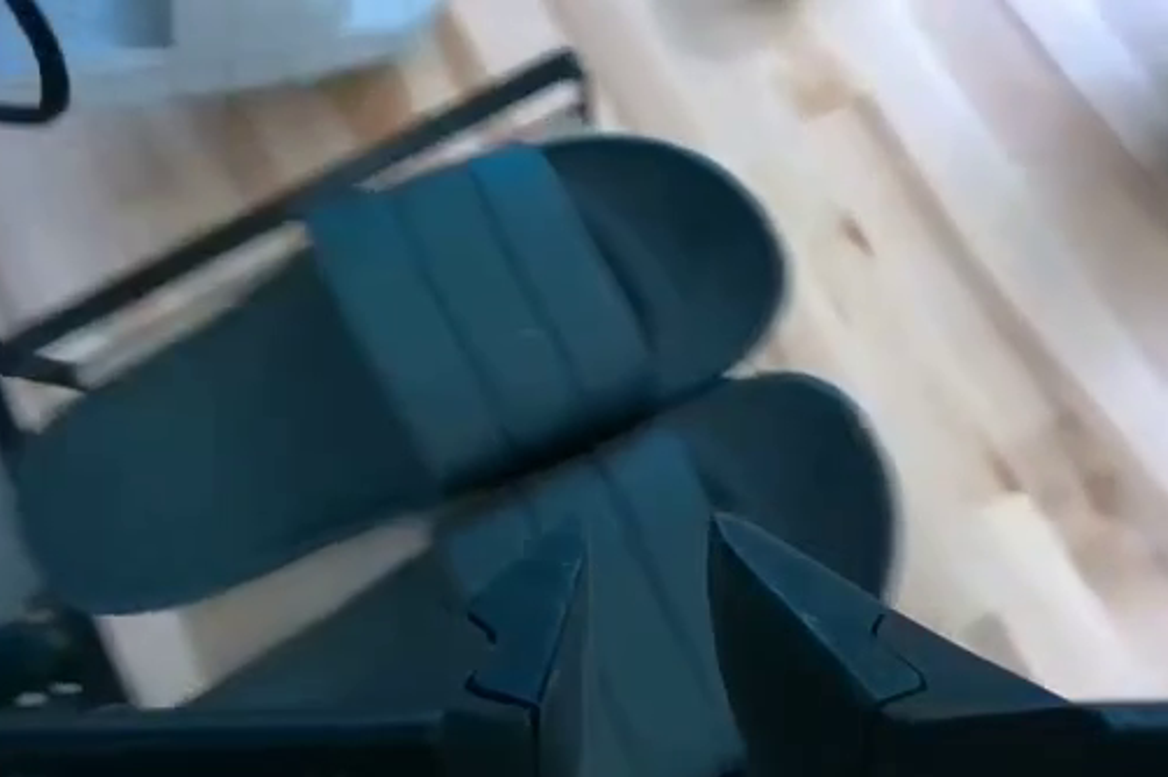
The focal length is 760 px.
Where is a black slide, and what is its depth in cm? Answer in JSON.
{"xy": [529, 294], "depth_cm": 19.5}
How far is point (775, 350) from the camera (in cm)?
39.4
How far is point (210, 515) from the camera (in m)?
0.22
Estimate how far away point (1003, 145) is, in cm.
40.3
